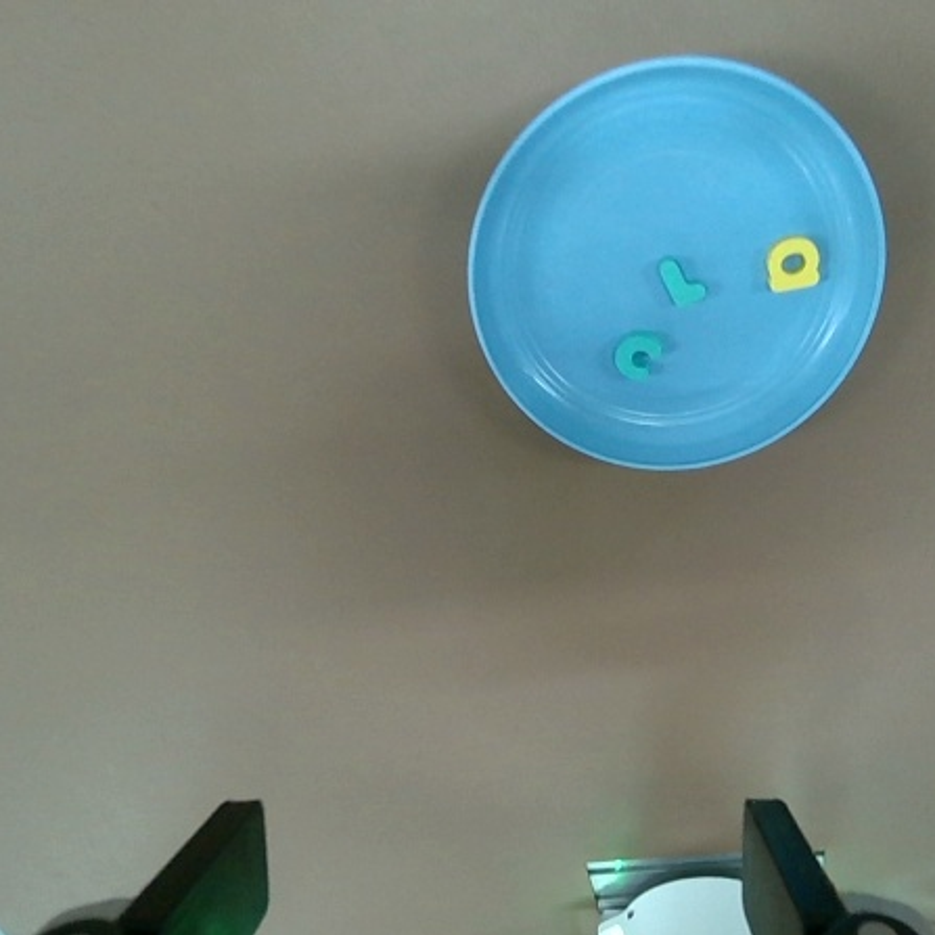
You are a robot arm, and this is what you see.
Along the tool axis, the blue plate near column 680, row 245 sits beyond the tool tip by 24.4 centimetres.
From the hand's current position, the blue plate near column 680, row 245 is to the right.
In this camera frame, the fingers aim at the blue plate near column 680, row 245 once they move up.
